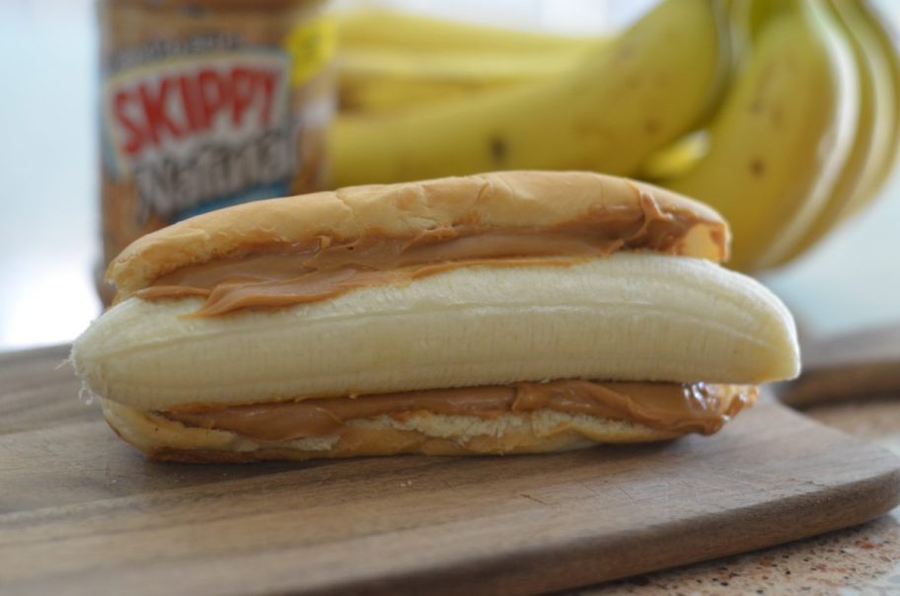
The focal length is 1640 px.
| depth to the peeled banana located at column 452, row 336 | 39.0 cm |
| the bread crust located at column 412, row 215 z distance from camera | 39.2 cm |
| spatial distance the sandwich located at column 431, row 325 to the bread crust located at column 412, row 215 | 2.7 cm |
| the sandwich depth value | 38.9 cm |
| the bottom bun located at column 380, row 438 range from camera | 39.3 cm |
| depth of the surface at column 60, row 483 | 37.4 cm |
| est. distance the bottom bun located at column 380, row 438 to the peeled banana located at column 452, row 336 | 3.0 cm |
